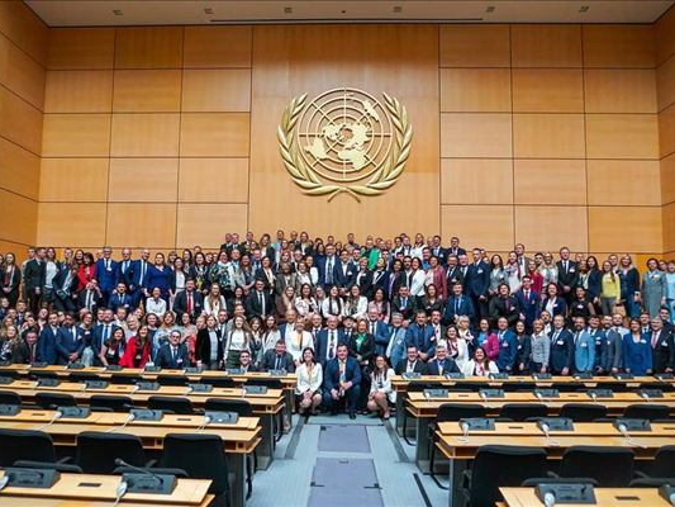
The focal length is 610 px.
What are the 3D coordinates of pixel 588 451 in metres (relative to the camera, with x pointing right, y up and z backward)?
(1.47, -1.17, -3.62)

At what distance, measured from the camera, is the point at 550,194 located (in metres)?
13.8

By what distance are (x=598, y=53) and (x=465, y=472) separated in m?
12.9

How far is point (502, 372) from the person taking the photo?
29.7ft

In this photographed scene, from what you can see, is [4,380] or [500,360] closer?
[4,380]

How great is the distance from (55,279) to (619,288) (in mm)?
9919

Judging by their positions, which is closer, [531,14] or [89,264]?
[89,264]

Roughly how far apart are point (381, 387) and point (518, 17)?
32.7 feet

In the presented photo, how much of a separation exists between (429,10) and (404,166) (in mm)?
3517

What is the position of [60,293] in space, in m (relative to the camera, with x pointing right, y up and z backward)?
(-4.88, -0.70, -10.50)

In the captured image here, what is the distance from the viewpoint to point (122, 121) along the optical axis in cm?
1406

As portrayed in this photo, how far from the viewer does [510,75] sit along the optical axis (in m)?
14.1

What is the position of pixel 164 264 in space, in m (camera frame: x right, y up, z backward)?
(-3.10, -0.19, -10.73)

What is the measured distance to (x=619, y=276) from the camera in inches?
423

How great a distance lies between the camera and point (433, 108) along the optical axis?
14.0m

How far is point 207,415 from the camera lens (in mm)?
4632

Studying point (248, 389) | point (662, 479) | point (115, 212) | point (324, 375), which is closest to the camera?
point (662, 479)

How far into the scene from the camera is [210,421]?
15.0 ft

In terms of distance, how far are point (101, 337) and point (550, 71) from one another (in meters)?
11.3

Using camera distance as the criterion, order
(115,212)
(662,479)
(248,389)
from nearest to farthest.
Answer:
(662,479) < (248,389) < (115,212)

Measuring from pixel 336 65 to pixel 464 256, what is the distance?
603 centimetres

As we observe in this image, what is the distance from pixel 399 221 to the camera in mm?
13729

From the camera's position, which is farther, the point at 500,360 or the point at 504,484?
the point at 500,360
